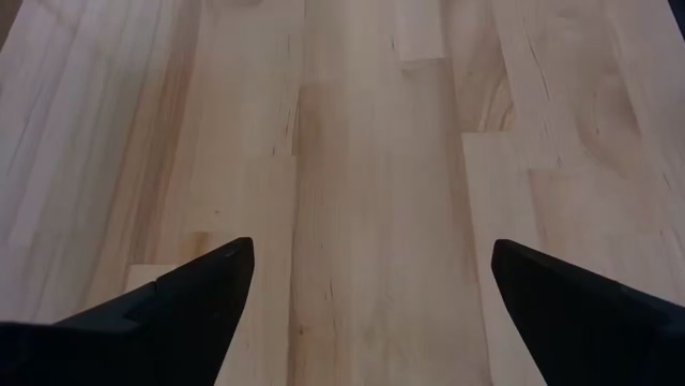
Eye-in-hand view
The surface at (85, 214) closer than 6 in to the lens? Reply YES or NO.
NO.
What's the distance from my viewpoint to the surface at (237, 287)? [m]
0.093 m.
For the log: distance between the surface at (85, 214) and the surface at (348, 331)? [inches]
9.7 in.
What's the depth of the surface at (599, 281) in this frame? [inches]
3.0 in.
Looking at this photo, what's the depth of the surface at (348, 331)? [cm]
24.7 cm.
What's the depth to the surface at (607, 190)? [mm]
265 mm.
